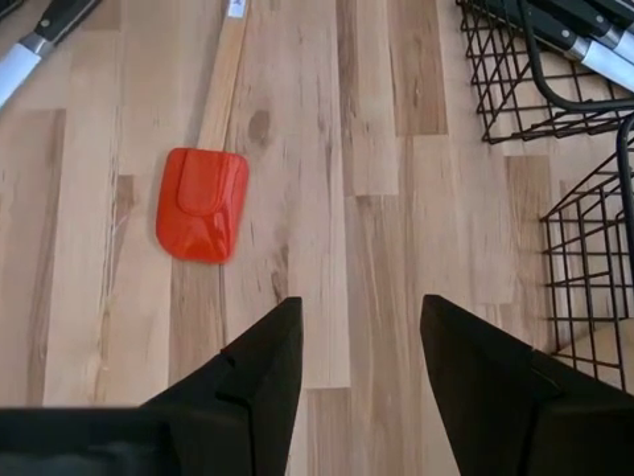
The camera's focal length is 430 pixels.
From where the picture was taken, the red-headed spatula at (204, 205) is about 32.1 cm away.
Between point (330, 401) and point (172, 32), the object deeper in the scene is point (172, 32).
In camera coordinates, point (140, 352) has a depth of 31.5 cm.
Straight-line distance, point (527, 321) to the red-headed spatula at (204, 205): 25.9 cm.
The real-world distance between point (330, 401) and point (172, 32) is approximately 32.2 cm.
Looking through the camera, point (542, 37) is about 34.7 cm away.
